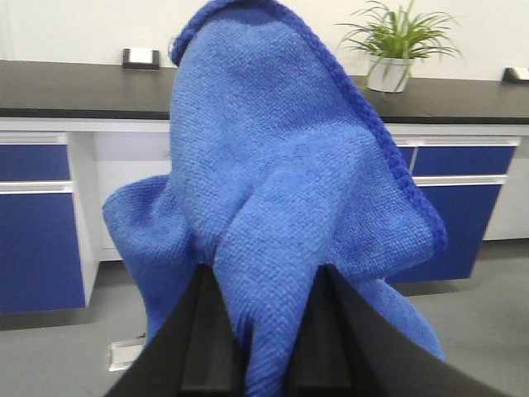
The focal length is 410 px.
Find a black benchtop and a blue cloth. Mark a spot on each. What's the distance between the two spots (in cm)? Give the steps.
Black benchtop: at (67, 87), depth ~ 133.9 cm
Blue cloth: at (281, 190), depth ~ 11.4 cm
Difference across the image ~ 71.6 cm
Depth difference = 133.9 - 11.4 = 122.5 cm
Distance = sqrt(difference across the image**2 + depth difference**2) = sqrt(71.6**2 + 122.5**2) = 141.9 cm
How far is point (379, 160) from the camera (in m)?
0.13
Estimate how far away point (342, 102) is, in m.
0.13
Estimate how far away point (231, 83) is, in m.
0.13
